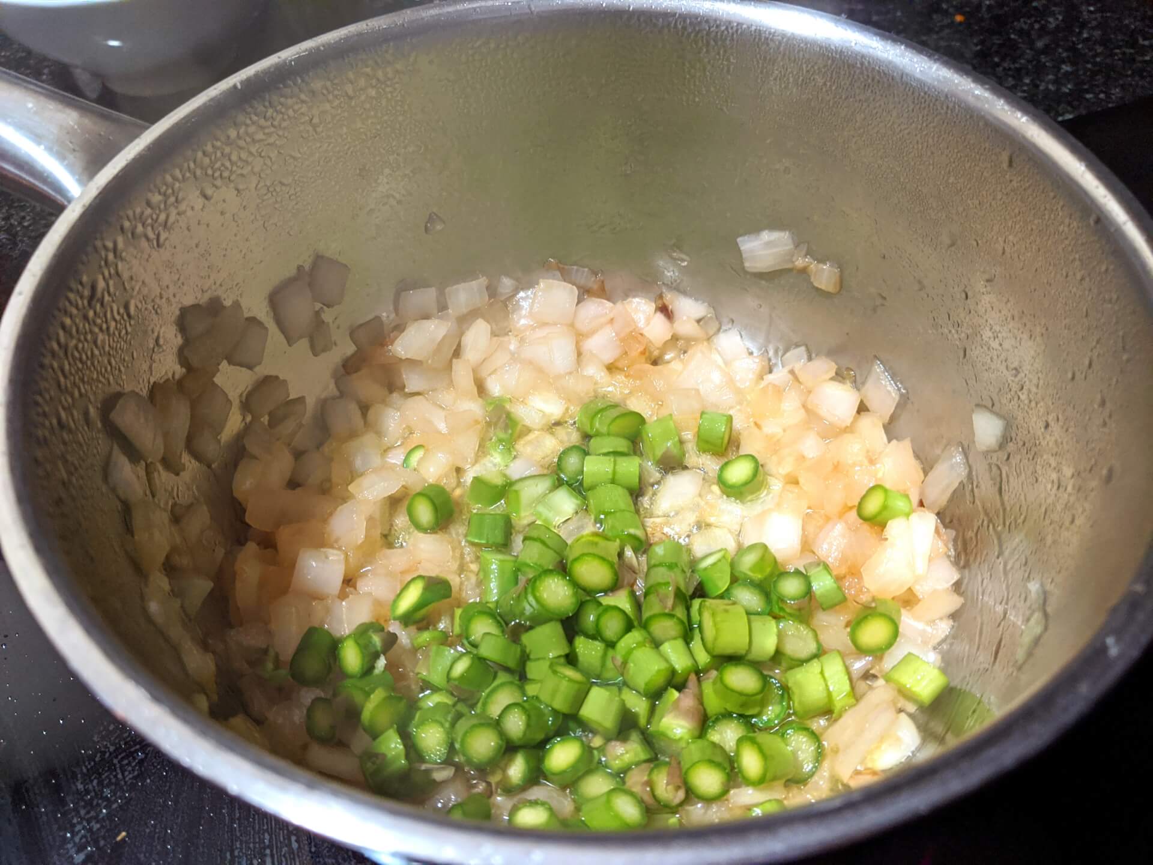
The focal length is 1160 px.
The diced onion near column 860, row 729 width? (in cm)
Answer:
0.8cm.
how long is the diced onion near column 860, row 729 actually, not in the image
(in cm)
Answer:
1.9cm.
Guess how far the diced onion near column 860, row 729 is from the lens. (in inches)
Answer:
8.2in.
